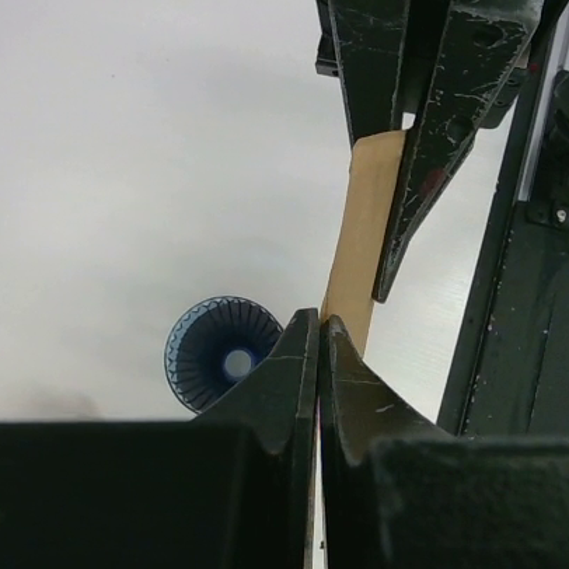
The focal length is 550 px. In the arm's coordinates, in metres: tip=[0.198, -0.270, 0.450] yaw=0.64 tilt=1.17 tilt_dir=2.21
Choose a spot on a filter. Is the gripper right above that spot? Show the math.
Filter: pixel (224, 335)
Spot straight below the gripper: (326, 401)
Offset right in the picture ≈ -0.089 m
Offset up in the picture ≈ 0.051 m
Picture right, in the arm's axes = (cos(yaw), sin(yaw)) = (cos(0.64), sin(0.64)) = (0.802, 0.597)
Picture up, in the arm's axes = (-sin(yaw), cos(yaw)) = (-0.597, 0.802)
Move = offset right × picture right + offset up × picture up = -0.089 × (0.802, 0.597) + 0.051 × (-0.597, 0.802) = (-0.102, -0.012) m
Goal = tip + move = (0.198, -0.270) + (-0.102, -0.012) = (0.096, -0.282) m
Length of the move = √((-0.102)² + (-0.012)²) = 0.103 m
Lined up (within 0.02 m)? 0.103 ≥ 0.02, so no
